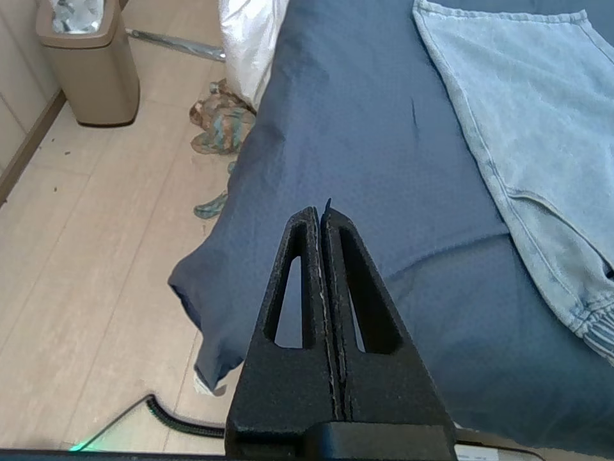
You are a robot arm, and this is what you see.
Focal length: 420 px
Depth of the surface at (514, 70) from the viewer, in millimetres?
The distance between the lens and the surface at (514, 70) is 555 mm.
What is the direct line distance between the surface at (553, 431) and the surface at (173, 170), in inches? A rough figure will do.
A string stretched from the surface at (553, 431) to the surface at (173, 170) would measure 42 in.
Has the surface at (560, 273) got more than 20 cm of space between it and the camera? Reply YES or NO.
YES
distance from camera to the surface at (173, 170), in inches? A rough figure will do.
The surface at (173, 170) sits 48 in from the camera.
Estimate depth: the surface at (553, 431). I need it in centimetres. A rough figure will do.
In camera coordinates, the surface at (553, 431) has a depth of 47 cm.
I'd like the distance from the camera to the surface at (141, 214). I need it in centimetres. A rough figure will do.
The camera sees the surface at (141, 214) at a depth of 113 cm.
